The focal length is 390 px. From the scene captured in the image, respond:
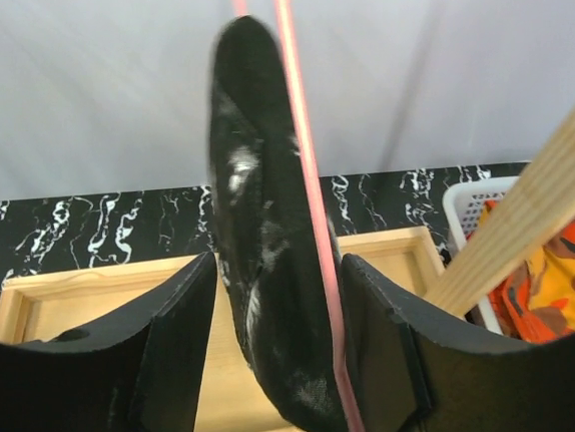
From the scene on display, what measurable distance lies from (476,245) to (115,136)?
18.58 inches

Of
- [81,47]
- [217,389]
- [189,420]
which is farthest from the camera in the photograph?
[217,389]

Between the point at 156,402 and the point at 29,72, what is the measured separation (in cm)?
49.1

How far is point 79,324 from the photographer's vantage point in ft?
1.677

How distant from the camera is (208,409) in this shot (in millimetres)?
458

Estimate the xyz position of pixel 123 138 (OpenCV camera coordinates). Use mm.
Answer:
(-228, -107, 541)

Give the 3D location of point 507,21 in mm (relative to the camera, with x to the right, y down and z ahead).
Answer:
(263, -232, 460)

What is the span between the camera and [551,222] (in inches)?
11.06

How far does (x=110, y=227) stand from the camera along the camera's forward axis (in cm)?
60.2

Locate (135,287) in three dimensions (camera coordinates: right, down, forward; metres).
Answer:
(-0.209, 0.098, 0.535)

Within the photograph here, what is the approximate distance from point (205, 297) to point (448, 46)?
48.1cm

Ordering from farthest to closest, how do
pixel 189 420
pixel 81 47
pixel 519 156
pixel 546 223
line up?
pixel 519 156 → pixel 81 47 → pixel 546 223 → pixel 189 420

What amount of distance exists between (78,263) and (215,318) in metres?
0.225

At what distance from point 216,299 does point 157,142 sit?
23.7 cm

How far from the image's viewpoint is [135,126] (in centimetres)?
52.6

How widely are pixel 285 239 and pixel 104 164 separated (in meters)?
0.517

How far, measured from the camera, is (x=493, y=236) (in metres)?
0.351

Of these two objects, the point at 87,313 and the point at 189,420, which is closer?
the point at 189,420

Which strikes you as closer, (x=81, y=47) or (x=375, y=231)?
(x=81, y=47)

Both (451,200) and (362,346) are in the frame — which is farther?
(451,200)

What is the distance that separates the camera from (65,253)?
0.576 meters

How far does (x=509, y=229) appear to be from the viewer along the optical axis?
326 mm

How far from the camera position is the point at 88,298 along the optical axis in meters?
0.531
